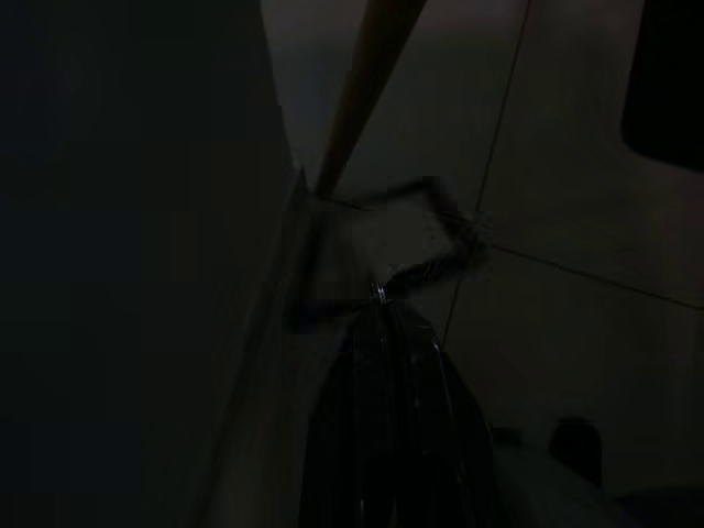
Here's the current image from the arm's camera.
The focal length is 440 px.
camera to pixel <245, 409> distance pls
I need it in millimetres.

624 millimetres

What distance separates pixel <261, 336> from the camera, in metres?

0.644 metres

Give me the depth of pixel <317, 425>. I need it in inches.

3.0 inches

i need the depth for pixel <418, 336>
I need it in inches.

3.6 inches

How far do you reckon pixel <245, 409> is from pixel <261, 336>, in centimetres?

10.5 centimetres

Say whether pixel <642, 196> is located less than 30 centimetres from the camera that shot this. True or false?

false

